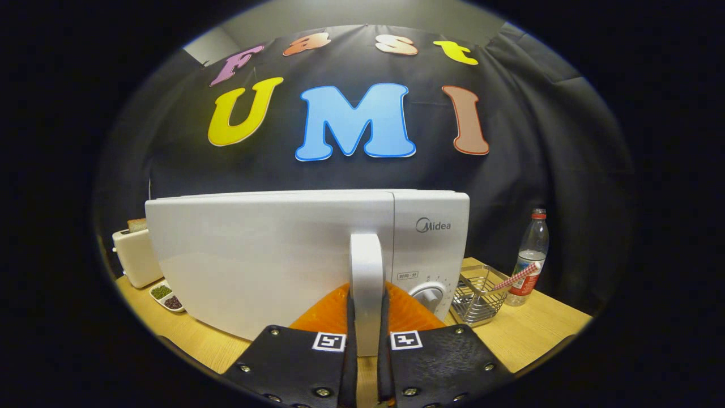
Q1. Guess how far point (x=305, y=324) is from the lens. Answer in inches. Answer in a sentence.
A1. As far as I can tell, point (x=305, y=324) is 3.0 inches from the camera.

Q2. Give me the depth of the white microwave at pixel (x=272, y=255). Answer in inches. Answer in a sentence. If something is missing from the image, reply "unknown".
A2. The camera sees the white microwave at pixel (x=272, y=255) at a depth of 5.1 inches.

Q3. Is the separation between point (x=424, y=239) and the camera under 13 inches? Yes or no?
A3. yes

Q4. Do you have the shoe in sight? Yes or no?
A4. no

